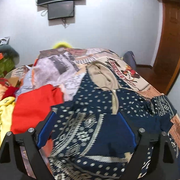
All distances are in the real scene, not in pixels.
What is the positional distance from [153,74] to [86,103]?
201.2 cm

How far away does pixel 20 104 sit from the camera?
280mm

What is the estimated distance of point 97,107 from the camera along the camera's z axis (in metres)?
0.296

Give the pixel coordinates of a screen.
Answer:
(61, 9)

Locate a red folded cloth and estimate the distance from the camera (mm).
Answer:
(34, 105), 295 mm

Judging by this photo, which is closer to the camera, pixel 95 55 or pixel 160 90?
pixel 95 55

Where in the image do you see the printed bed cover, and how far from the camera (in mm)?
[135,76], 551 mm

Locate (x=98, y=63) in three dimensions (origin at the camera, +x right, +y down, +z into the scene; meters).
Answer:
(0.054, -0.161, 0.502)

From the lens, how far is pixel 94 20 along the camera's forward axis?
3.392ft

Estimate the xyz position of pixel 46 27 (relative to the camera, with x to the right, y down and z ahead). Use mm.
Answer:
(-654, -956, 965)

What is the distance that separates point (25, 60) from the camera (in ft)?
3.946

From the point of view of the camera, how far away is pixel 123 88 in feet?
1.126

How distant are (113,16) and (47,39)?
3.760 ft

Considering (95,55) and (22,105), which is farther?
(95,55)

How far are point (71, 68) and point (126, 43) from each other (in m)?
1.364

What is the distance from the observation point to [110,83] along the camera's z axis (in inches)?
13.79

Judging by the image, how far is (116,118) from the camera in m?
0.269

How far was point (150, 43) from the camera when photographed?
1.392 metres

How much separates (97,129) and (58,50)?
24.96 inches

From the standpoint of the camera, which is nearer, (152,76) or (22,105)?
(22,105)
